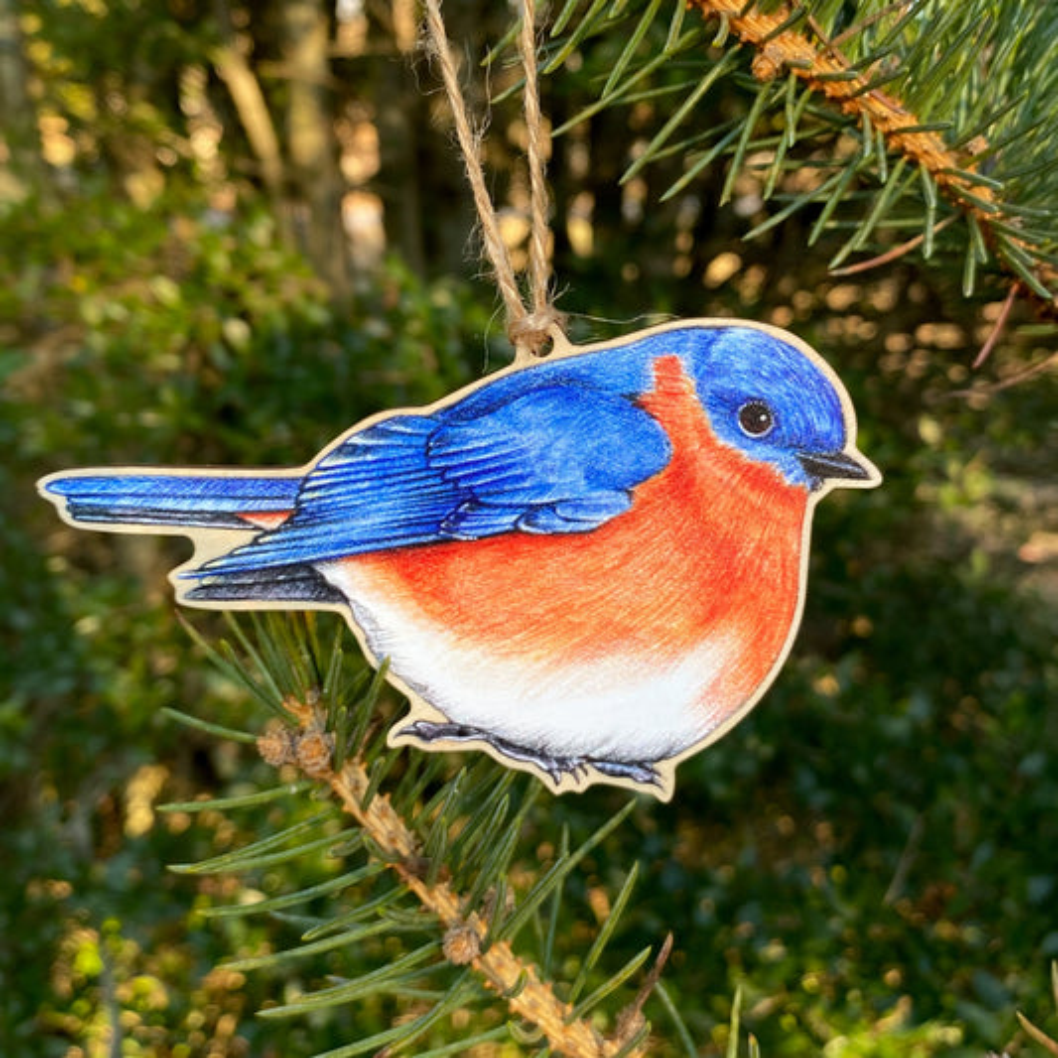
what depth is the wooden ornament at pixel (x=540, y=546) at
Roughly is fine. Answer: roughly 18 cm
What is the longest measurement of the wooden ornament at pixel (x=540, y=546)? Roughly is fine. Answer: roughly 10 cm
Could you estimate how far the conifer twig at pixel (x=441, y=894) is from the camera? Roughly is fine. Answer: roughly 17 cm
